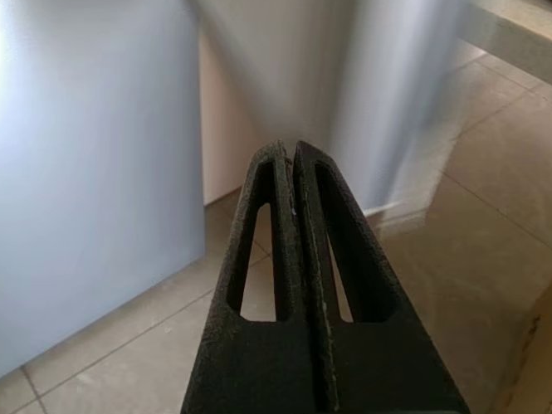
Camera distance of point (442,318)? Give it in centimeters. 129.5 centimeters.
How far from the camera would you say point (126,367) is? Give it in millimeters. 1144 millimeters.
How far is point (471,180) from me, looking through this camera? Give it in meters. 1.609 meters.
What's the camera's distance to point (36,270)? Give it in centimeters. 94.5 centimeters.
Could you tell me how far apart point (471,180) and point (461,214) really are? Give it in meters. 0.149 meters.
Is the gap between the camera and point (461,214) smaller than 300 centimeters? Yes.
